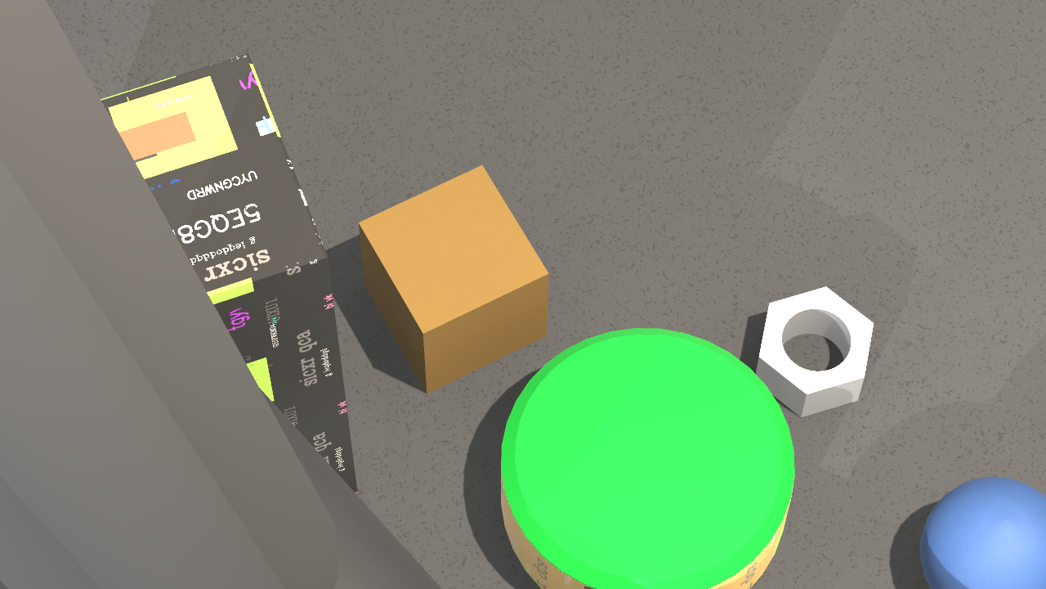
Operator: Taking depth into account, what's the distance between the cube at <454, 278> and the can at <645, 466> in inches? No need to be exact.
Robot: about 3 inches
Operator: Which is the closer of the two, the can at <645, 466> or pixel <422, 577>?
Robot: pixel <422, 577>
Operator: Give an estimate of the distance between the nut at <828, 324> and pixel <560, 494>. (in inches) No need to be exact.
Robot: about 4 inches
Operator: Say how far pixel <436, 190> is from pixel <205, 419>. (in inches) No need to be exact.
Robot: about 13 inches
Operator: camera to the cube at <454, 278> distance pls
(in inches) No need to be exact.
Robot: about 31 inches
